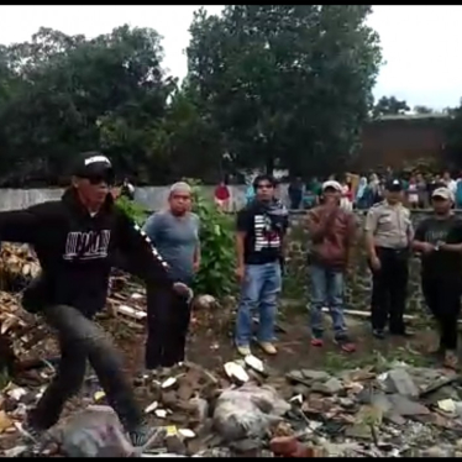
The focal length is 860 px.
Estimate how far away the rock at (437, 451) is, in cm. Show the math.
Opposite edges: (422, 451), (453, 451)
Physical span ≈ 17.1 cm
Span in the image = 453 − 422 = 31 px
Distance from the camera = focal length × physical span ÷ span in the image = 860 × 17.1 ÷ 31 = 474.4 cm
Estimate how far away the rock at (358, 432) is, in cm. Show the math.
Opposite edges: (344, 431), (371, 434)
Physical span ≈ 16.2 cm
Span in the image = √((371 − 344)² + (434 − 431)²) = 27 px
Distance from the camera = focal length × physical span ÷ span in the image = 860 × 16.2 ÷ 27 = 516.0 cm
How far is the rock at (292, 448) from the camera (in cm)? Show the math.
Opposite edges: (269, 446), (311, 446)
Physical span ≈ 21.6 cm
Span in the image = 311 − 269 = 42 px
Distance from the camera = focal length × physical span ÷ span in the image = 860 × 21.6 ÷ 42 = 442.3 cm
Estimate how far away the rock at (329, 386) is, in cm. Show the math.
Opposite edges: (313, 391), (342, 381)
Physical span ≈ 21.1 cm
Span in the image = √((342 − 313)² + (391 − 381)²) = 31 px
Distance from the camera = focal length × physical span ÷ span in the image = 860 × 21.1 ÷ 31 = 585.4 cm
